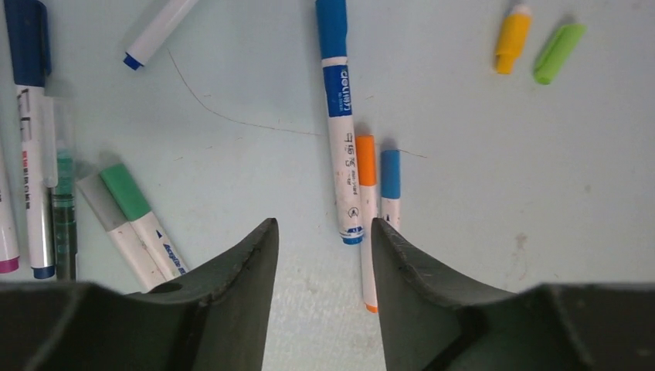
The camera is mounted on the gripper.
claw tip to the orange-yellow cap @ (364, 141) distance:
74 millimeters
lateral correction for the green pen cap @ (562, 42):
right
fingertip distance (the yellow cap @ (514, 28)):
177 millimeters
the green pen cap @ (562, 42) distance along gripper axis:
133 millimeters
